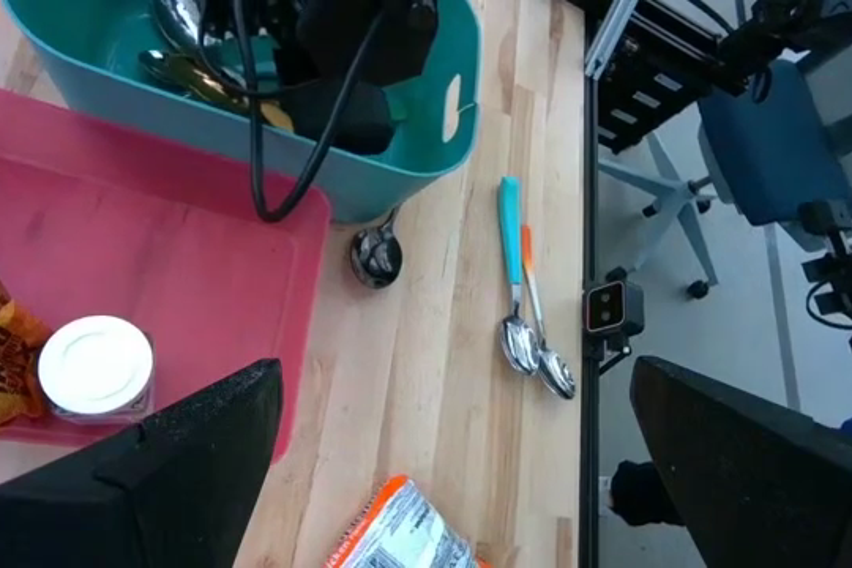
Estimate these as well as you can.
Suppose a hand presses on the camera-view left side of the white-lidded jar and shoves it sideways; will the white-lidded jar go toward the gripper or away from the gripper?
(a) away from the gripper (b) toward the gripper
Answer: b
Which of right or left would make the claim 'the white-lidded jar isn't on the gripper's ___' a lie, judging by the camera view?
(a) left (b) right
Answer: a
